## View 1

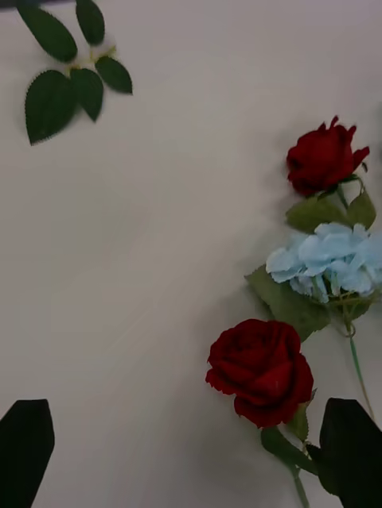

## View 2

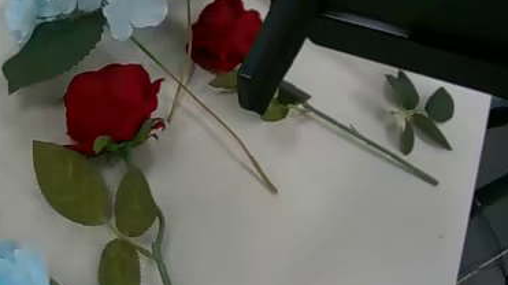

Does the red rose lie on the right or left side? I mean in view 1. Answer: right
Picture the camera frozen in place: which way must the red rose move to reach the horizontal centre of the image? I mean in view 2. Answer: right
